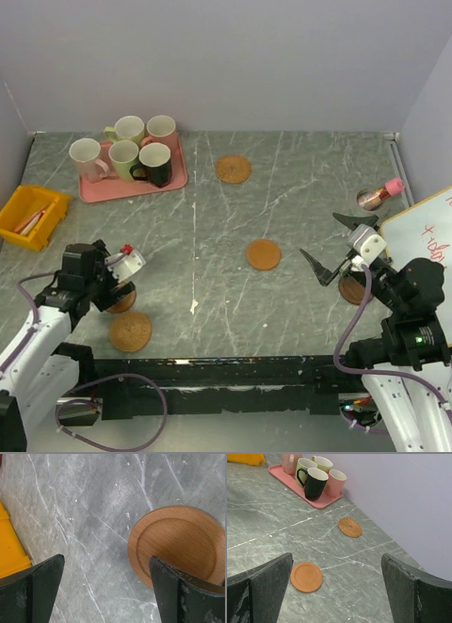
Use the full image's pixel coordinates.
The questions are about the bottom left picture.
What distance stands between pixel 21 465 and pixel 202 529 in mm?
253

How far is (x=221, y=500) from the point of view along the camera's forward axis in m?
0.117

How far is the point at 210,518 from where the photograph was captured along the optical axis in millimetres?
120

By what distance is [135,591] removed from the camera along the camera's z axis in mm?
180

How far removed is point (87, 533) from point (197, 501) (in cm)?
12.6

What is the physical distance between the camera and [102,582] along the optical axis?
0.203 m

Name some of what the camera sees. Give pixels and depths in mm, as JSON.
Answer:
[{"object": "plain wooden coaster", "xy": [179, 545], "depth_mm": 136}]

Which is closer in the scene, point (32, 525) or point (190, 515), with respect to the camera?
point (190, 515)

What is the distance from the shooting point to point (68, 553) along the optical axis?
0.728 feet

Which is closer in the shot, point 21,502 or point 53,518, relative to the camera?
point 53,518

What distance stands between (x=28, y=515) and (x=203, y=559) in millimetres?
251

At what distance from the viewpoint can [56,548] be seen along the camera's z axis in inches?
9.14

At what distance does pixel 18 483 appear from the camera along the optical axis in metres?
0.239

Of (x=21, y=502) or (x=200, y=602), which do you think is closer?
(x=200, y=602)

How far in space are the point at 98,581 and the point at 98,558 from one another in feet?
0.116

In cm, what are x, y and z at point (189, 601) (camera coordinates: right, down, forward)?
(3.6, 3.0, 7.1)

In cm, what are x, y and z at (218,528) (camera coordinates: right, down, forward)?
(8.3, -0.8, 11.9)

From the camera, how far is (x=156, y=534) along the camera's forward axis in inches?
5.67
